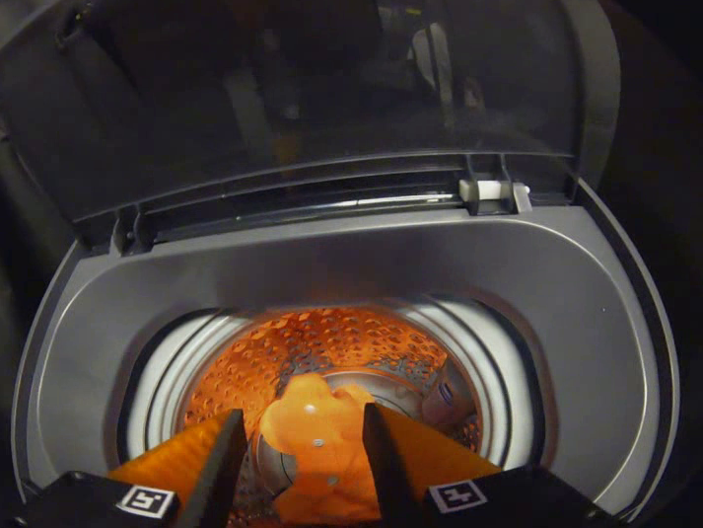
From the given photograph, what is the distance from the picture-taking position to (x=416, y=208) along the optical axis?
191 mm

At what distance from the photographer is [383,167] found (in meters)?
0.183

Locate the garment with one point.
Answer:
[316,440]

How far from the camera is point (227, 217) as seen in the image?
0.201 meters

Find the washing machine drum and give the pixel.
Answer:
(345, 352)

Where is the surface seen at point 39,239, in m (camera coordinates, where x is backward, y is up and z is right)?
(-0.378, 0.066, -0.583)

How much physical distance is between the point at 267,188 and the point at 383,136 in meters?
0.079

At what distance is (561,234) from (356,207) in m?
0.129

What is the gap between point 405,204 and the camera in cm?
19.4

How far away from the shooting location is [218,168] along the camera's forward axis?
0.561ft

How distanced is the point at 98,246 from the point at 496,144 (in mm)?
303

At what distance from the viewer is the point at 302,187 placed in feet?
0.621

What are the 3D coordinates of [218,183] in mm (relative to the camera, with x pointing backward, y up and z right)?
(-179, 59, -81)

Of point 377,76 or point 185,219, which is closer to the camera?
point 377,76

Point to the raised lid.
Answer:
[297,65]

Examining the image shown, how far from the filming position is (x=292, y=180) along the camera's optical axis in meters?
0.185

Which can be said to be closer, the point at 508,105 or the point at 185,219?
the point at 508,105

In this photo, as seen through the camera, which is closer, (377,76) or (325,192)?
(377,76)

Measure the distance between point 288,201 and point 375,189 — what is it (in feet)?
0.182

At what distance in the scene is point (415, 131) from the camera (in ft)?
0.542
